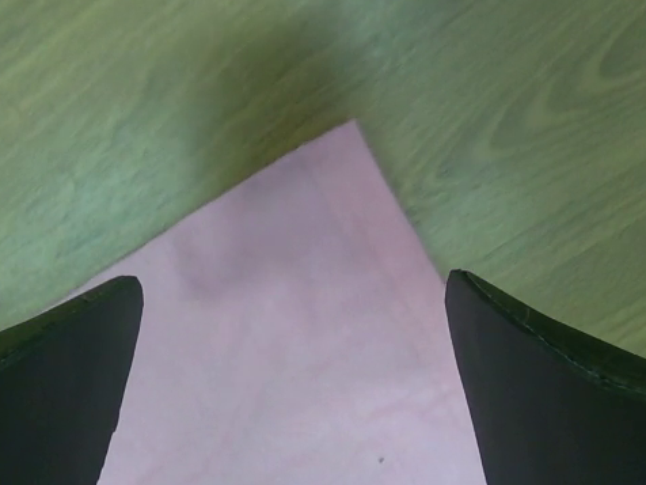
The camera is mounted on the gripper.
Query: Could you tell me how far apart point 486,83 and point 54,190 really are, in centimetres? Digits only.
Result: 16.1
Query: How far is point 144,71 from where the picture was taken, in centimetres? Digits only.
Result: 18.2
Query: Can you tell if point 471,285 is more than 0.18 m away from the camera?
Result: no
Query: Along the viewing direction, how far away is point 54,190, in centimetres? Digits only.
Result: 19.3
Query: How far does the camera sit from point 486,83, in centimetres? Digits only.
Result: 18.9
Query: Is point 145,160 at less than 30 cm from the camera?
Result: yes
